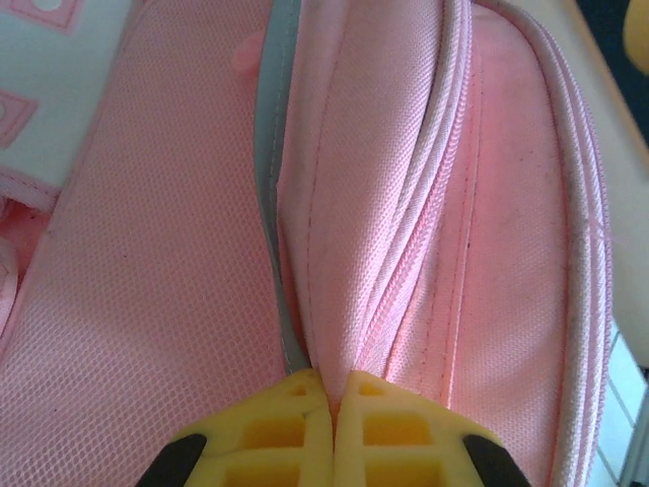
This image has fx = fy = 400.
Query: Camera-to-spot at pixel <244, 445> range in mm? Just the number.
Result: 65
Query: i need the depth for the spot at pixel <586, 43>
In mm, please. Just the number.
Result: 536
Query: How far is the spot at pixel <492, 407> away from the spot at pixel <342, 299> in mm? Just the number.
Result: 61
